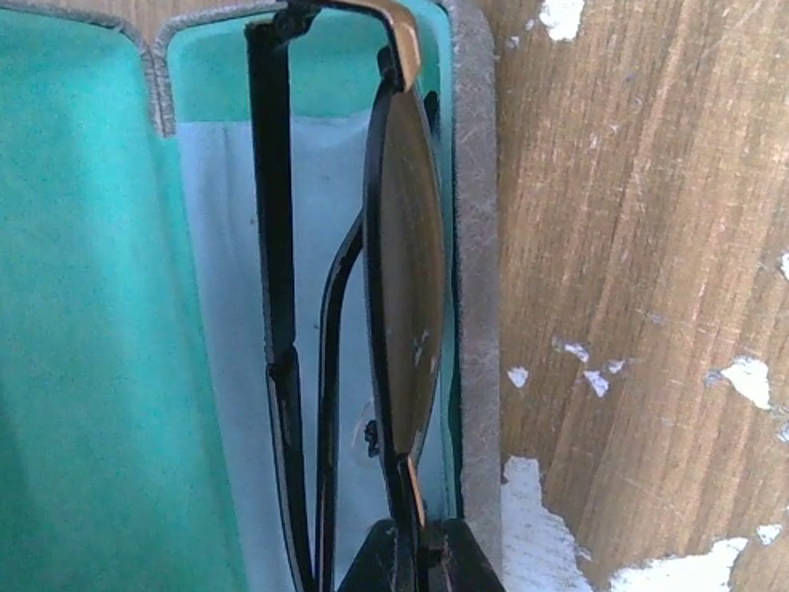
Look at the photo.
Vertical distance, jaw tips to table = 0.04 meters
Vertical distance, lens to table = 0.11 meters
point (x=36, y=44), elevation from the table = 0.04 meters
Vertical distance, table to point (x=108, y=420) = 0.05 meters
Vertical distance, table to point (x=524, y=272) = 0.00 meters
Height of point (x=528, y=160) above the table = 0.00 meters
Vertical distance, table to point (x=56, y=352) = 0.05 meters
